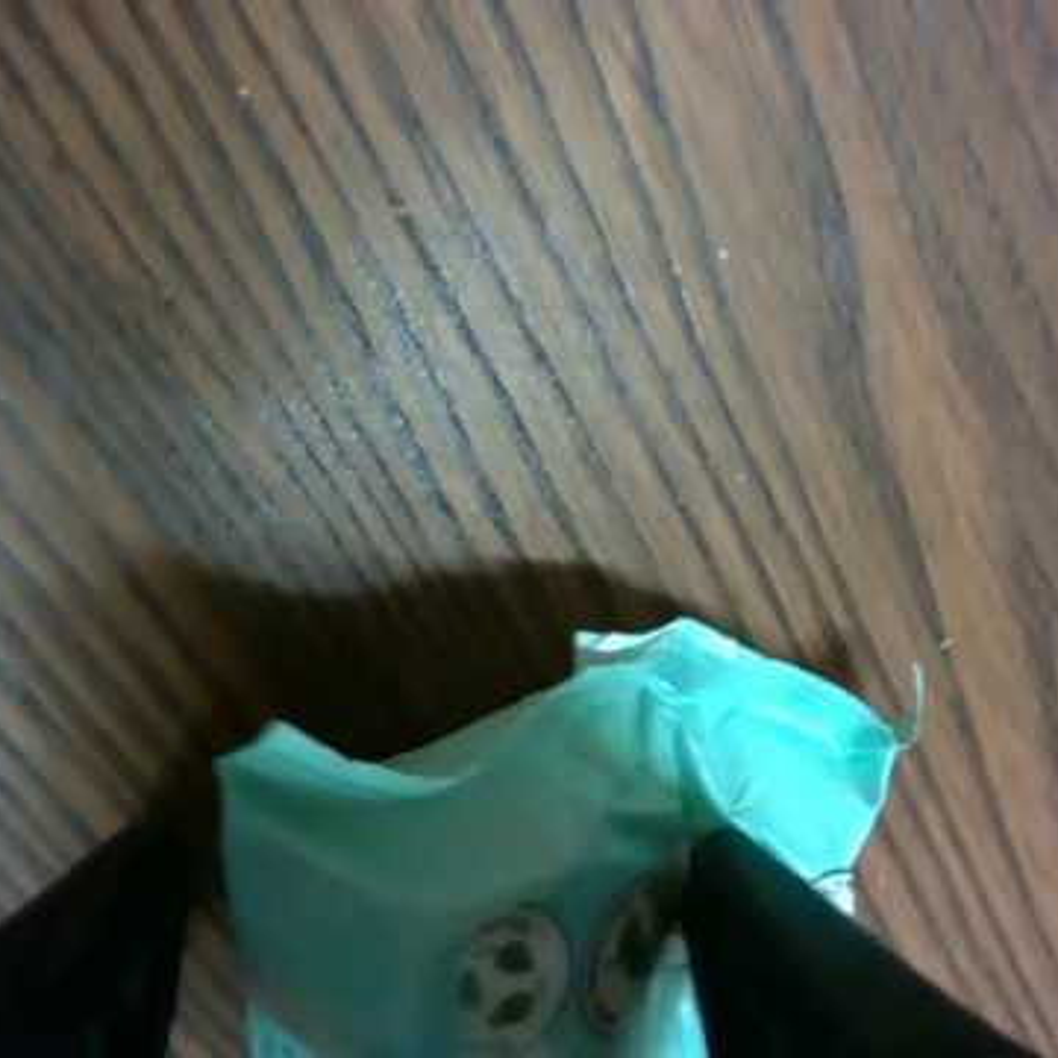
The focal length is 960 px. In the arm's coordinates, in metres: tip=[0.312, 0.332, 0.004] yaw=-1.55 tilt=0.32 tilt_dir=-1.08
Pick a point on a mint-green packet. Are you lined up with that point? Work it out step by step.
Mint-green packet: pixel (533, 839)
Spot straight below the gripper: (436, 874)
Offset right in the image ≈ 0.006 m
Offset up in the image ≈ 0.009 m
Image right, in the arm's axes = (cos(yaw), sin(yaw)) = (cos(-1.55), sin(-1.55)) = (0.021, -1.000)
Image up, in the arm's axes = (-sin(yaw), cos(yaw)) = (1.000, 0.021)
Move = offset right × image right + offset up × image up = 0.006 × (0.021, -1.000) + 0.009 × (1.000, 0.021) = (0.009, -0.006) m
New position = tip + move = (0.312, 0.332) + (0.009, -0.006) = (0.321, 0.326) m
Distance to move = √(0.009² + (-0.006)²) = 0.011 m
Lined up (within 0.02 m)? 0.011 < 0.02, so yes
